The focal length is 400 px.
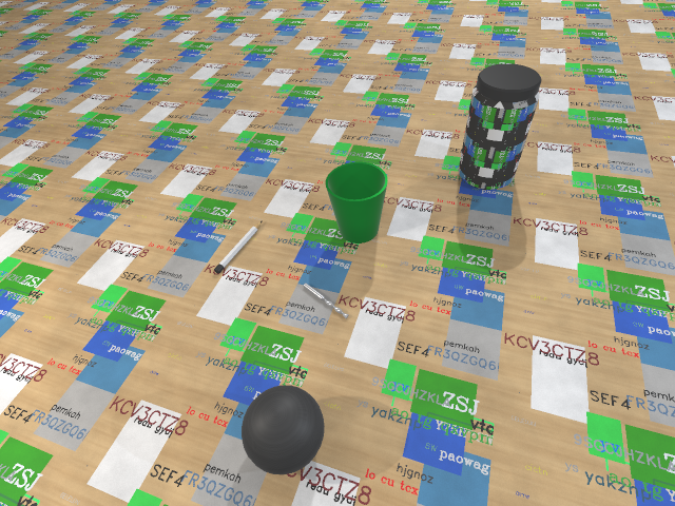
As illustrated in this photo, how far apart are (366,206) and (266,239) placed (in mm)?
149

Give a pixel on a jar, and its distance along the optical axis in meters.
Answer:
[498,124], 0.468 meters

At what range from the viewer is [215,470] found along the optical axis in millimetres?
339

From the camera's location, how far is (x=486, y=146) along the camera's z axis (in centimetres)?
49.4

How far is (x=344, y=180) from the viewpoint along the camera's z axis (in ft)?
1.60

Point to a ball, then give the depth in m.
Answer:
(283,429), 0.294 m

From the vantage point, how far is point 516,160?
513mm

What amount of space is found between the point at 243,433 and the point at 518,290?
314 millimetres

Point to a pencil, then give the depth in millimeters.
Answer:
(236,248), 499 millimeters

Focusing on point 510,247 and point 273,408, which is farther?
point 510,247

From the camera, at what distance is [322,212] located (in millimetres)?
542

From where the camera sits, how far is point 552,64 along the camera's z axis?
2.522 feet

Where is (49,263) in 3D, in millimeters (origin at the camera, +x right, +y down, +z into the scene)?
(-376, 13, 520)

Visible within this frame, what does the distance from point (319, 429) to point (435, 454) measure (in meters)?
0.10

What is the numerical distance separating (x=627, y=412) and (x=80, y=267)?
2.011ft

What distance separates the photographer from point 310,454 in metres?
0.30

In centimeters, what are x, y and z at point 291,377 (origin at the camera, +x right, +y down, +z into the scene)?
(-4.5, 12.2, 38.8)

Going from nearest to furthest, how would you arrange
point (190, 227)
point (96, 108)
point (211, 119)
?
point (190, 227), point (211, 119), point (96, 108)

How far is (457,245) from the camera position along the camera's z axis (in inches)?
19.07

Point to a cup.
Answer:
(358,212)
